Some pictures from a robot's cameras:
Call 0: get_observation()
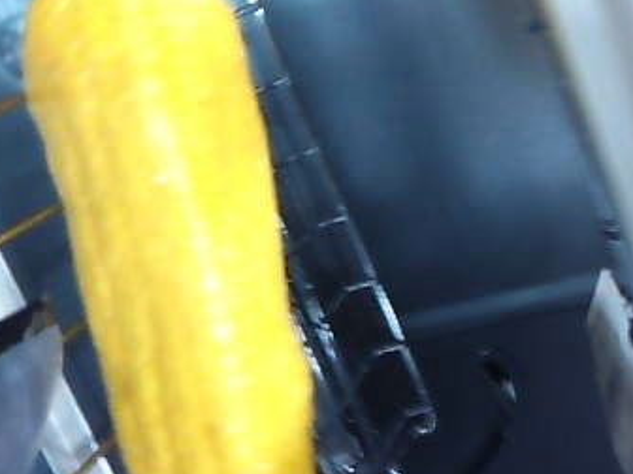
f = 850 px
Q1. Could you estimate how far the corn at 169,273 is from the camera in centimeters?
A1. 13.3 centimetres.

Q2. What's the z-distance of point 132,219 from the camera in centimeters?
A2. 13.7 centimetres.

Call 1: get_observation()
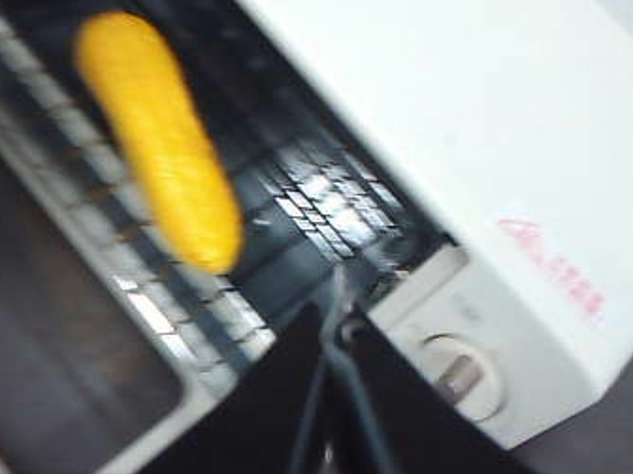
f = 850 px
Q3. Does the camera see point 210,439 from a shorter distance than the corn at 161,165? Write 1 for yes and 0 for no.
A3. 1

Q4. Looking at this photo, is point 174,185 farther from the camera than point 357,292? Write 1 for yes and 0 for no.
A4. 0

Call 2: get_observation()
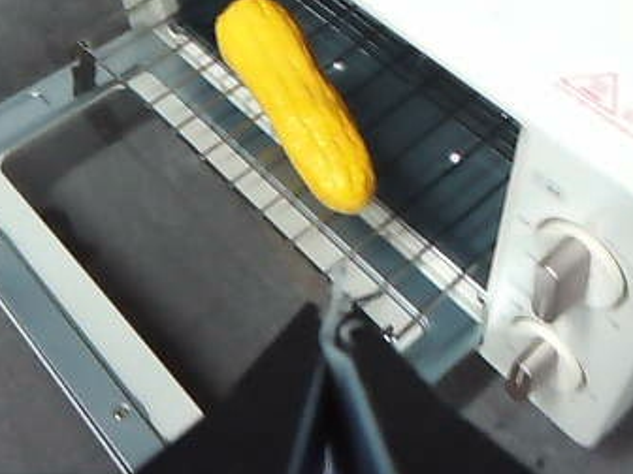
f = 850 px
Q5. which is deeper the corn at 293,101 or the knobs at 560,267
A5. The corn.

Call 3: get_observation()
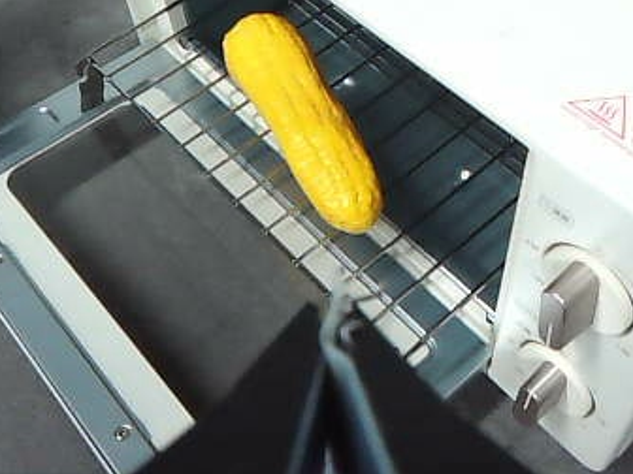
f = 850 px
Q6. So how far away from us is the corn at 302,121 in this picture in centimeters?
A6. 38.9 centimetres.

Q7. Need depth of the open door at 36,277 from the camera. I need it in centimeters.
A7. 47.8 centimetres.

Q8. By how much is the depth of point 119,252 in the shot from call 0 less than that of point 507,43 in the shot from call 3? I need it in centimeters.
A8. 14.7 centimetres.

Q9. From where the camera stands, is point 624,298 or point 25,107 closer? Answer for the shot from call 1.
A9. Point 624,298.

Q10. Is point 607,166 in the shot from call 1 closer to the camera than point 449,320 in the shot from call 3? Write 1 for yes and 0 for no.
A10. 1

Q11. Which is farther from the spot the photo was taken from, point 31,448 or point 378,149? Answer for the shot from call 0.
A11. Point 378,149.

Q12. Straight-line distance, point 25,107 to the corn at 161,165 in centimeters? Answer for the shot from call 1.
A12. 13.6 centimetres.

